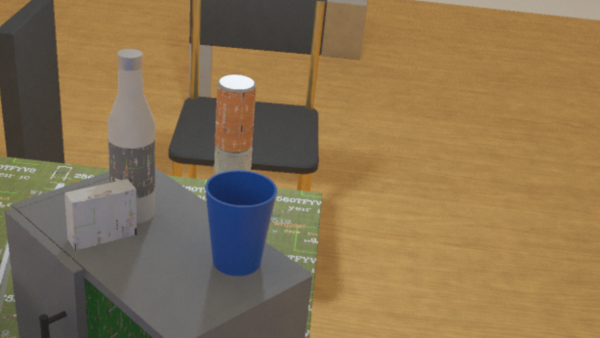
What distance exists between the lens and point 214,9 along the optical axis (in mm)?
2503

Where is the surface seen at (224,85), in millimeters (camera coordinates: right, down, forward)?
(-127, -140, 1359)

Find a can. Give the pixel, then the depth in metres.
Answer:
[235, 113], 1.368 metres

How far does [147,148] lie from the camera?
3.396 feet

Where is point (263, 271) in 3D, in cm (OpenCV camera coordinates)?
(-4.6, 12.9, 101.3)

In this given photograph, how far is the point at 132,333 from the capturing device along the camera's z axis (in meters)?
1.194

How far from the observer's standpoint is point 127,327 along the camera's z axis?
3.860 ft

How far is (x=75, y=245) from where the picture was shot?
1.010m

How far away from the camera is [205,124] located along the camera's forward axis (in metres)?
2.486

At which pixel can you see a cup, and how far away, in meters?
[237,223], 0.948 meters

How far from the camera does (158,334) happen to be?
0.895m

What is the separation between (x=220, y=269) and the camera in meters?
1.001

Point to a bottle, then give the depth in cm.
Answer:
(133,135), 101.3 cm
